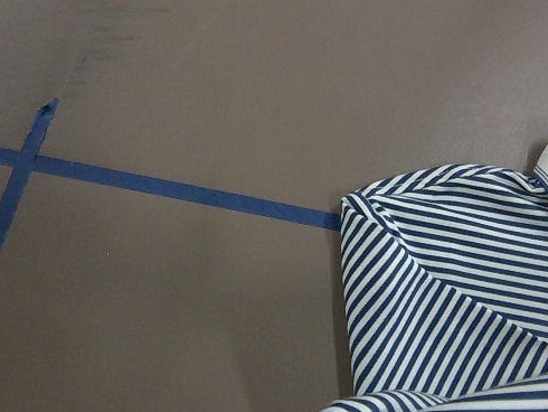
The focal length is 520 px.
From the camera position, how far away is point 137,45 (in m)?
0.332

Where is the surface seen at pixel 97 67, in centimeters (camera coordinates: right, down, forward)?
(-11.0, -8.6, 32.5)

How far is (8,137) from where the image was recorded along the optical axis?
1.006 ft

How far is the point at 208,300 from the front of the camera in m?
0.283

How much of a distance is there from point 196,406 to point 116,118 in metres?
0.171

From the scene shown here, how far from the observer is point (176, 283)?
0.285 meters

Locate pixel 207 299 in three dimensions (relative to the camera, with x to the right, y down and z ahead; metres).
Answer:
(-0.036, 0.050, 0.283)

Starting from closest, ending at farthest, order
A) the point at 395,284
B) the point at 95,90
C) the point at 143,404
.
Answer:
the point at 143,404, the point at 395,284, the point at 95,90

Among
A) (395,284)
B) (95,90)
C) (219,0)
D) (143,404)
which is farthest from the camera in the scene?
(219,0)

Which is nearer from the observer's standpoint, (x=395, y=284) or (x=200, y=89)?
(x=395, y=284)

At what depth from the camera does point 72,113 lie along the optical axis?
31.4 cm

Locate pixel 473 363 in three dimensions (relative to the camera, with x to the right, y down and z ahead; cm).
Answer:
(10.6, 8.4, 27.7)

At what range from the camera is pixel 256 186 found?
12.06 inches

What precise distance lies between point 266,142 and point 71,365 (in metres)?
0.161

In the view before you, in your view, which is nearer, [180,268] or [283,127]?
[180,268]

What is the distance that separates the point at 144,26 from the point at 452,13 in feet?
0.690

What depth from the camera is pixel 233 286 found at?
0.286m

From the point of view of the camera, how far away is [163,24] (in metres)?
0.339

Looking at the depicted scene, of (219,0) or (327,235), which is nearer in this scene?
(327,235)

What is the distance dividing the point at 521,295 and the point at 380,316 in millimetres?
83

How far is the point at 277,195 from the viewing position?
1.001 feet

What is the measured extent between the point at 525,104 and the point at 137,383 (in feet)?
0.951

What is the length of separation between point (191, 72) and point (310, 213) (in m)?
0.118
